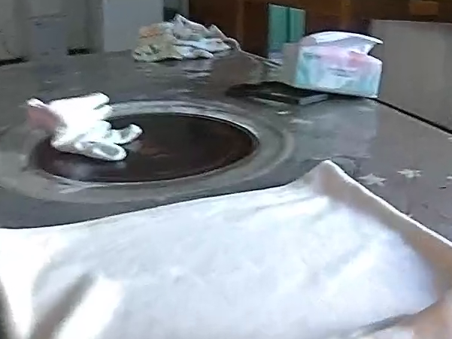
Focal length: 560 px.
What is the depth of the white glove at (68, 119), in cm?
61.8
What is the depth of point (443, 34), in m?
2.23
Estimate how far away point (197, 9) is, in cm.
421.7
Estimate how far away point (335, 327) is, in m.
0.29
